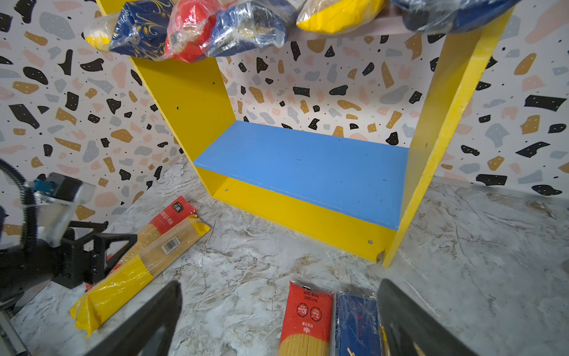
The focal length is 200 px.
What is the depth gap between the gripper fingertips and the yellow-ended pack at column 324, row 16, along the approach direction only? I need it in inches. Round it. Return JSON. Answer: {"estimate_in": 5}
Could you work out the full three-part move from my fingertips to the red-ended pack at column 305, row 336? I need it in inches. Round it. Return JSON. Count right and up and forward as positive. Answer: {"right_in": 2, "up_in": -11, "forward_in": 5}
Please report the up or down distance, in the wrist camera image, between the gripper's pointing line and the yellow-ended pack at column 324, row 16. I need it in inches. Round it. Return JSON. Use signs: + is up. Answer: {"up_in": 5}
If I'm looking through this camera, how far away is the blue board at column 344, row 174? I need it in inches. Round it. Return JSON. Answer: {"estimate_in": 16}
